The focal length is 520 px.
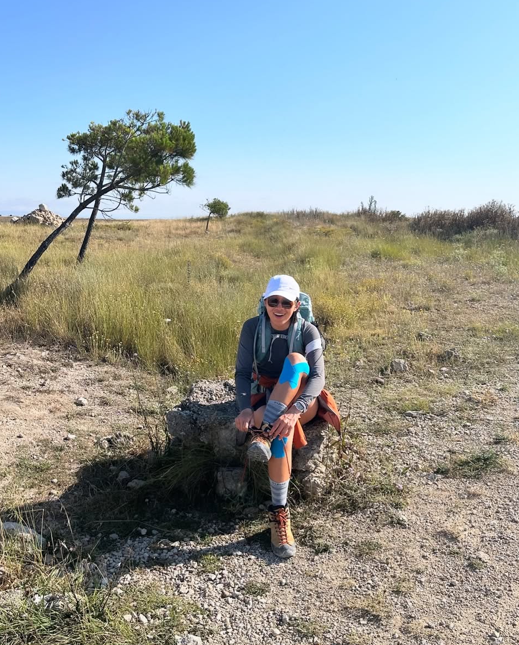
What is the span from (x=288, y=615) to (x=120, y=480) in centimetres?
150

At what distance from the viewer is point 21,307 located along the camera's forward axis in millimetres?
7313

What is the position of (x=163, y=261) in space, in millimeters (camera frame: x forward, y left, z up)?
(11378, 2082, 1340)

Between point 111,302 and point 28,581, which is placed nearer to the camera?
point 28,581

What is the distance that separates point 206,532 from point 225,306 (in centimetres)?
401

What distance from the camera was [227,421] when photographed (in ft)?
10.9

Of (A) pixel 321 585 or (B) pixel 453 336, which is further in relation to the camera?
(B) pixel 453 336

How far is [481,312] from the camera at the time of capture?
26.4 ft

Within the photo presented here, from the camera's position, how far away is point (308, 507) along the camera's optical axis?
10.5 feet

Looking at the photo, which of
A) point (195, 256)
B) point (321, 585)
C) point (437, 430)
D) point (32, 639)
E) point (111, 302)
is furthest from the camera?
point (195, 256)

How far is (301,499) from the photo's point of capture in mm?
3249

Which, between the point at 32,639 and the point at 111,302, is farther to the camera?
the point at 111,302

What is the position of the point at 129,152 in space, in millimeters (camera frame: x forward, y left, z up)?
(9416, 2343, 3064)

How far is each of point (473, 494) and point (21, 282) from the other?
7077mm

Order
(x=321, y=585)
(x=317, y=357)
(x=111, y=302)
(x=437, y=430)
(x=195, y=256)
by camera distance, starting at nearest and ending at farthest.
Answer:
(x=321, y=585) → (x=317, y=357) → (x=437, y=430) → (x=111, y=302) → (x=195, y=256)

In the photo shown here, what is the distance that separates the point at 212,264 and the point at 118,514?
8798 millimetres

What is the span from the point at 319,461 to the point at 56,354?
387cm

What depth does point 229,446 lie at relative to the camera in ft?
10.9

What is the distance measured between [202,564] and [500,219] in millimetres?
17232

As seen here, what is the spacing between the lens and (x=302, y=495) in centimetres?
328

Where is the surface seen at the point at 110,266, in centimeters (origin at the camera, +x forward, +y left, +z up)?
(988, 281, 106)

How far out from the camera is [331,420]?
3251mm

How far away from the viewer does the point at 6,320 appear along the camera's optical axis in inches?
270
